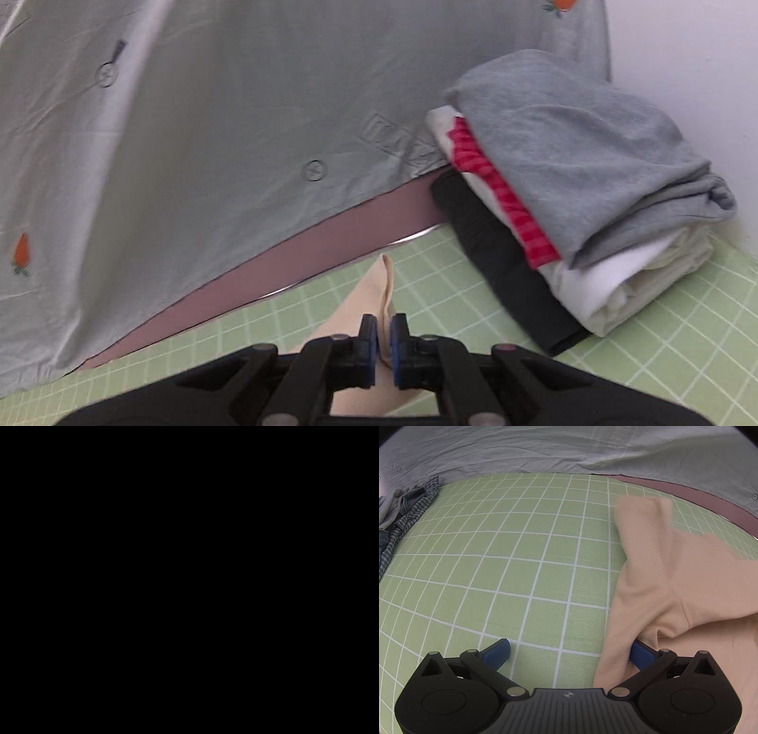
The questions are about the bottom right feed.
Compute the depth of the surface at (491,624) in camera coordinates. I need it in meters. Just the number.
0.159
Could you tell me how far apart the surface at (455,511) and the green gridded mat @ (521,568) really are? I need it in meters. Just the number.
0.222
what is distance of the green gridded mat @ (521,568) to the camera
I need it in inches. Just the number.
7.5
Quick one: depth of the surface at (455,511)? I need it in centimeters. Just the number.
26.0
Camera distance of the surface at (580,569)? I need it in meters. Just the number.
0.191
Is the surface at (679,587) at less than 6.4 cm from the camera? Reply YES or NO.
NO
